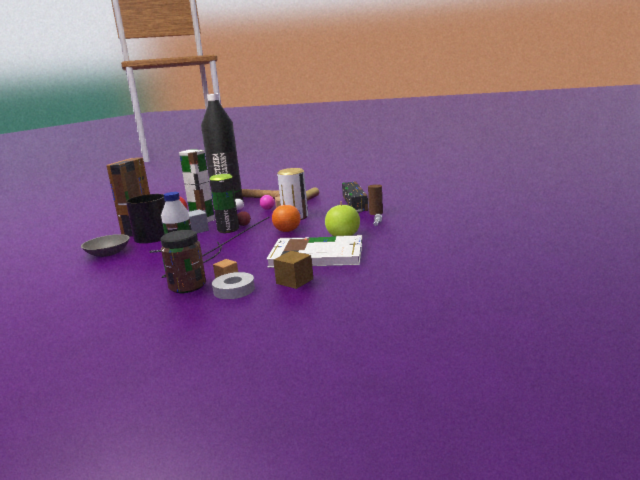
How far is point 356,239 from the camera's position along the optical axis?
102.9 centimetres

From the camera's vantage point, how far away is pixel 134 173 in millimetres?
1242

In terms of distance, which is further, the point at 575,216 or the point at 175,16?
the point at 175,16

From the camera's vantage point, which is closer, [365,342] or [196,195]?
[365,342]

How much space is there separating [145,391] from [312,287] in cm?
33.6

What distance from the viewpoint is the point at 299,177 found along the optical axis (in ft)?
4.020

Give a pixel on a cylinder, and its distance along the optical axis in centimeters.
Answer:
[375, 199], 123.5 centimeters

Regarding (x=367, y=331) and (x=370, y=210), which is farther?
(x=370, y=210)

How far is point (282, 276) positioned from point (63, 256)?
0.577 meters

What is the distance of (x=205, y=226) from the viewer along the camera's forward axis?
123.0cm

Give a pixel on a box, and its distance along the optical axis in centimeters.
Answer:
[355, 196], 127.7 centimeters

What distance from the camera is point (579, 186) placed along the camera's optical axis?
134.8 centimetres

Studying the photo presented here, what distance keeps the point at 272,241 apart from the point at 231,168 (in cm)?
38.7

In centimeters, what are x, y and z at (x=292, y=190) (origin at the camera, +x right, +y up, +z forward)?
(-6.7, 12.0, 122.7)

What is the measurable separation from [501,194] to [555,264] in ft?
1.634

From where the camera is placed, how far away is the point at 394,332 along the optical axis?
0.695 metres

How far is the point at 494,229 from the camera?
1072 millimetres

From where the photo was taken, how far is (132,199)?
47.61 inches

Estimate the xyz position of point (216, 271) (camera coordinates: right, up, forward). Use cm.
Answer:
(-18.8, -5.7, 92.0)
